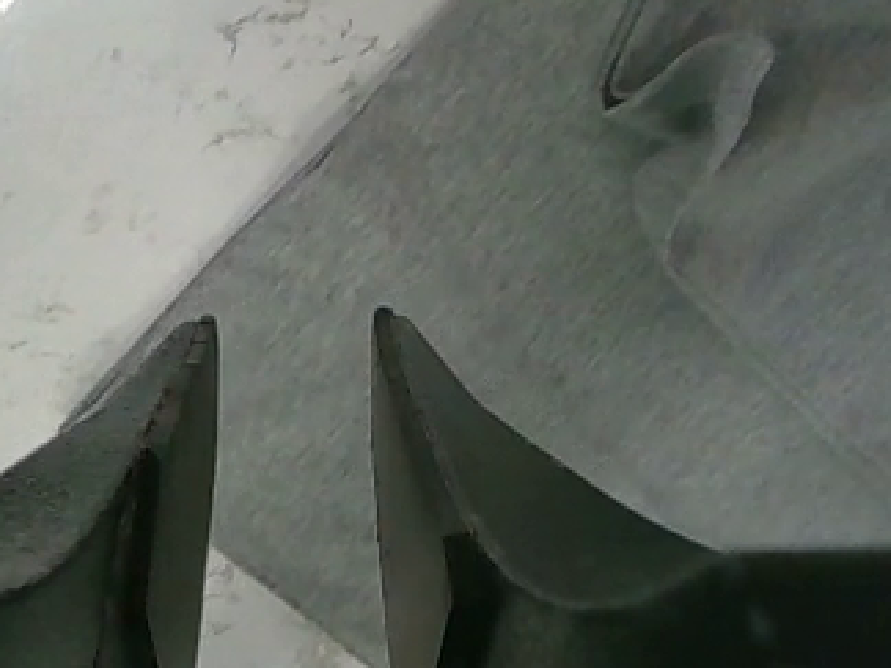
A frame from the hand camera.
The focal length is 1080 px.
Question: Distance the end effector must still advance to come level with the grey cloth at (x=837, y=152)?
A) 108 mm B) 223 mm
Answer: A

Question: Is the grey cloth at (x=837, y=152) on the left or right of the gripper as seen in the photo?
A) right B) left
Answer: A

